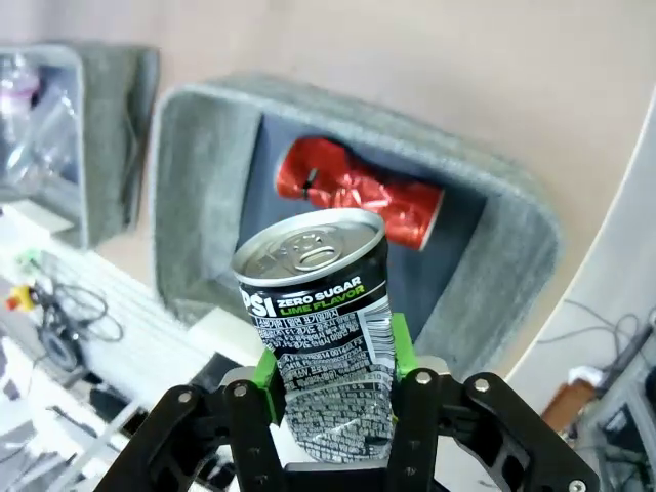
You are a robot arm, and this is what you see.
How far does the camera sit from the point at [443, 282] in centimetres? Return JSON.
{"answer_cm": 32}
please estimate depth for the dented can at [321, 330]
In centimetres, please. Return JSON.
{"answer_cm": 11}
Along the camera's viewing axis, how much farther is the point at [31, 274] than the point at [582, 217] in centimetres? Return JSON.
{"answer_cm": 44}
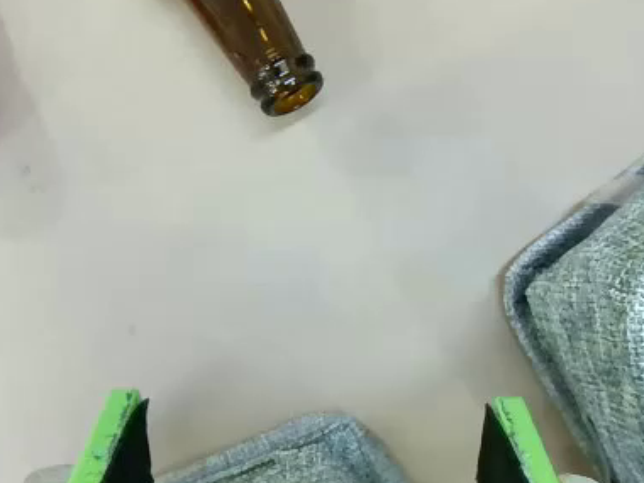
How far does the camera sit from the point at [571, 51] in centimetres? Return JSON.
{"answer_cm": 25}
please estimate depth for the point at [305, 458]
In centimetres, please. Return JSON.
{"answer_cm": 21}
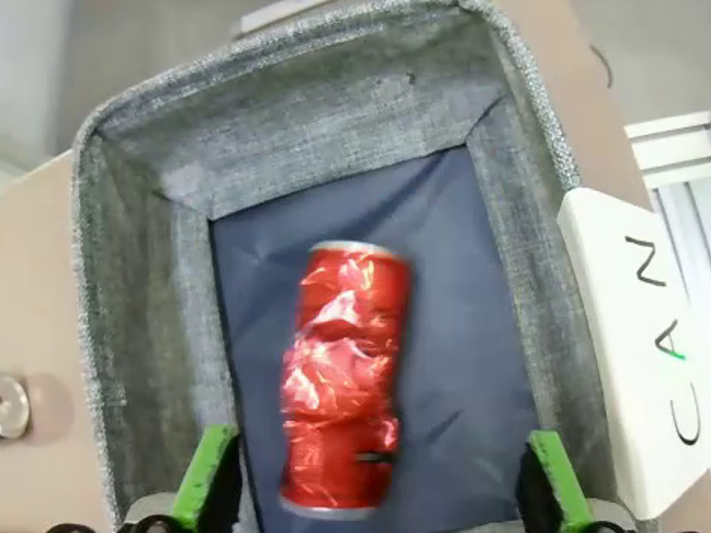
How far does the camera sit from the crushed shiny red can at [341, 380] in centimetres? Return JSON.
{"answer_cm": 25}
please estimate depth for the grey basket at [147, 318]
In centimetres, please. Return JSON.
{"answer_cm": 29}
